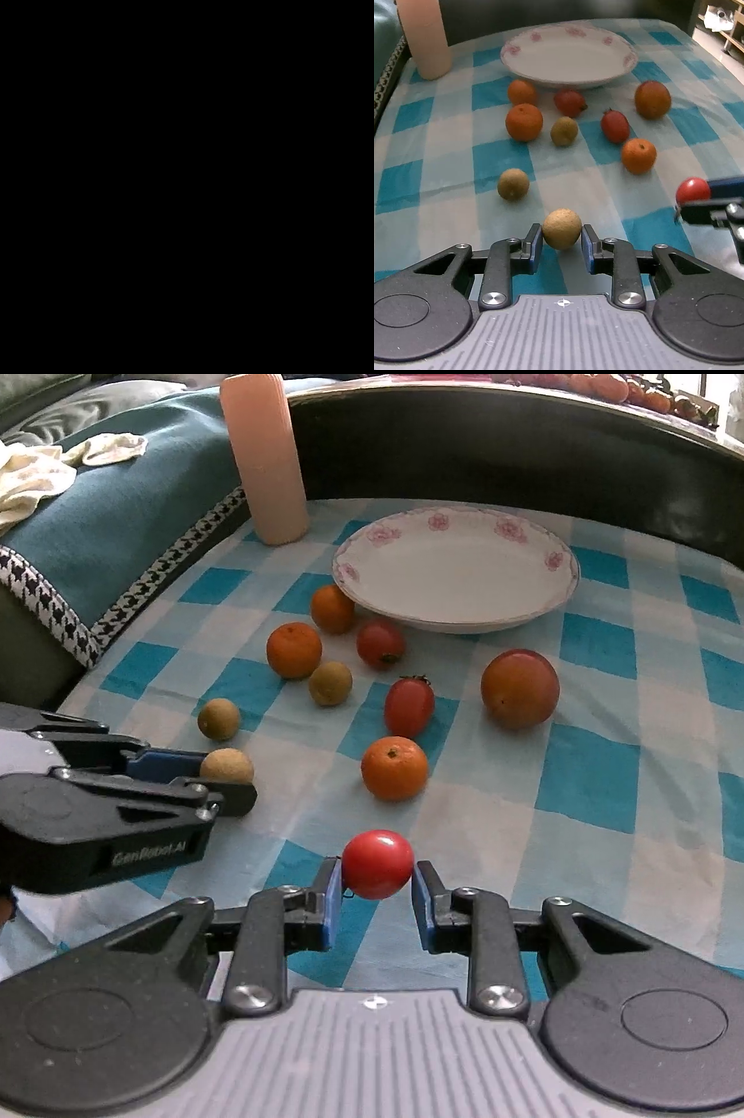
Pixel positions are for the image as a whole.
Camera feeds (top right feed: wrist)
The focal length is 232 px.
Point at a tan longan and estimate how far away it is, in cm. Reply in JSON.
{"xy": [562, 228], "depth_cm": 13.7}
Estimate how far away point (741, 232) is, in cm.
8.4
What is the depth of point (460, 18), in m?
0.299
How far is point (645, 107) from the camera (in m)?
0.219
